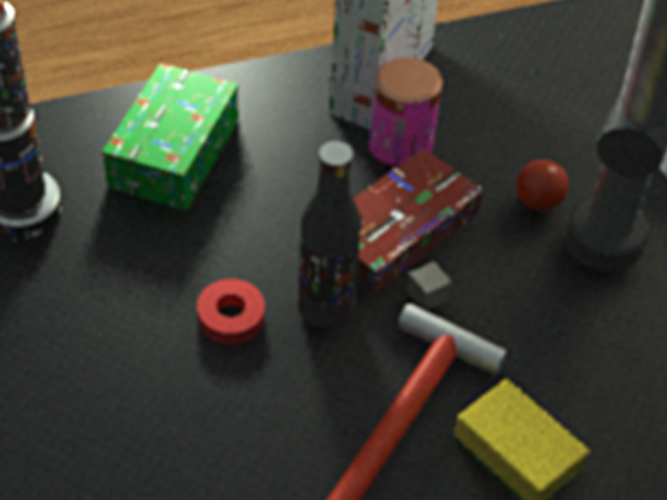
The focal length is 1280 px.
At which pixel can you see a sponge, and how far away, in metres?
(521,444), 1.218 metres

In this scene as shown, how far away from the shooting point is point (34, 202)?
137.3cm

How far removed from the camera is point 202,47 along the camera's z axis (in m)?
2.822

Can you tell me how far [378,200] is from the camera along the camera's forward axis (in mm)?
1409

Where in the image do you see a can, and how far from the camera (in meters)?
(404,110), 1.423 meters

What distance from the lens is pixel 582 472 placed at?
1247 mm

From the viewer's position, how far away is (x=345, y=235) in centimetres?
123.6

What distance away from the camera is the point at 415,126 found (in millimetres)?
1443

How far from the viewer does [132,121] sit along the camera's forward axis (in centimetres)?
144.4

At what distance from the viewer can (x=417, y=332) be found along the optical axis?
1324 mm

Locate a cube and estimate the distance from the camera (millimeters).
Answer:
(428, 286), 1344 millimeters

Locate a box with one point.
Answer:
(172, 137)
